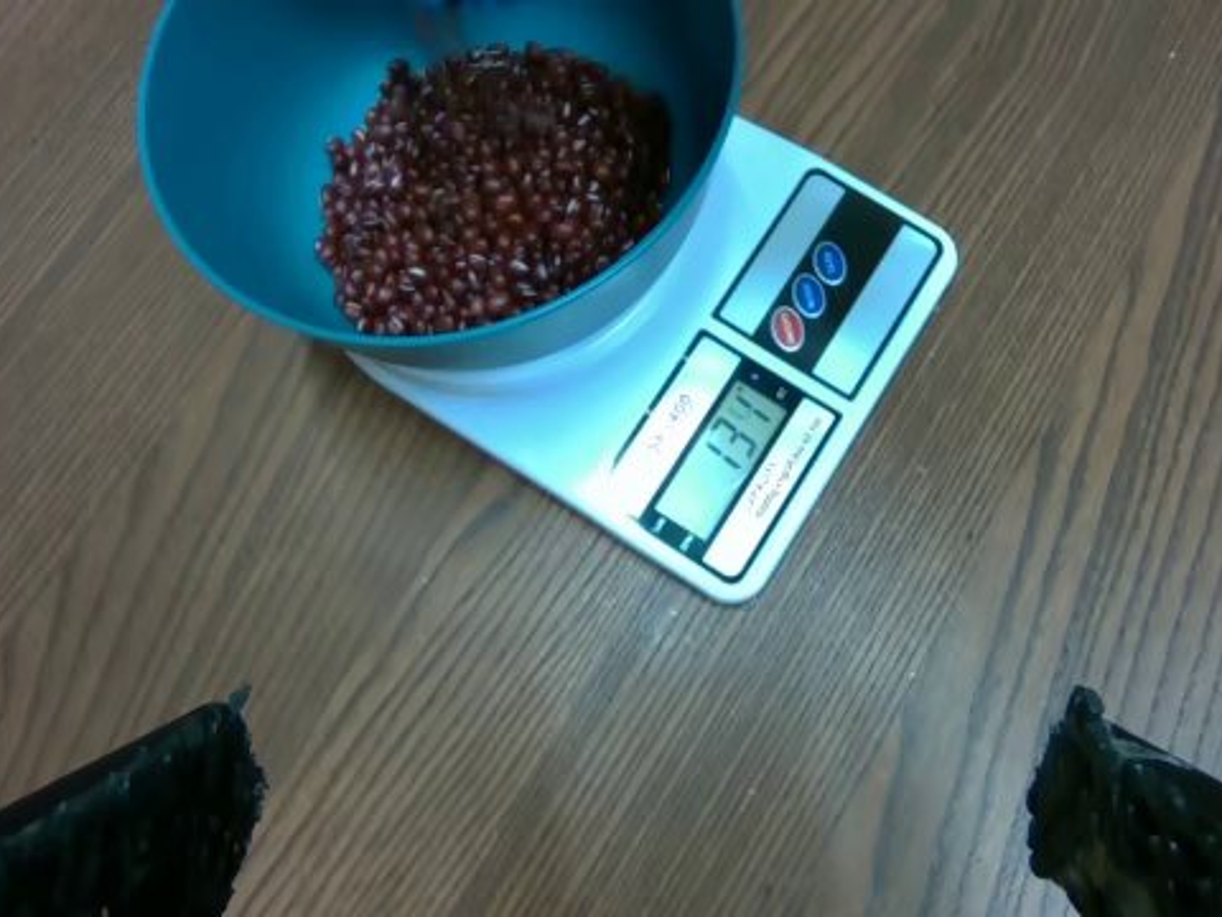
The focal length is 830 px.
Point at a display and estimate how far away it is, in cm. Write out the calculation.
Location: (742, 429)
Edge pixels: (679, 523), (762, 395)
Size in pixels = sqrt((762 - 679)**2 + (523 - 395)**2) = 153 px
Physical size ~ 5.1 cm
Distance from the camera = focal length * physical size / size in pixels = 830 * 5.1 / 153 = 27.7 cm
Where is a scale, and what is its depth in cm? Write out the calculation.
Location: (678, 424)
Edge pixels: (548, 489), (770, 133)
Size in pixels = sqrt((770 - 548)**2 + (489 - 133)**2) = 420 px
Physical size ~ 15.1 cm
Distance from the camera = focal length * physical size / size in pixels = 830 * 15.1 / 420 = 29.8 cm
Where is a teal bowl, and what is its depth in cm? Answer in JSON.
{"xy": [266, 67], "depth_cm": 26.2}
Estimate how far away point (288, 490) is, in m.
0.305
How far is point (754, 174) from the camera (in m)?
0.295
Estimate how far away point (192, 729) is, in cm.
8.4
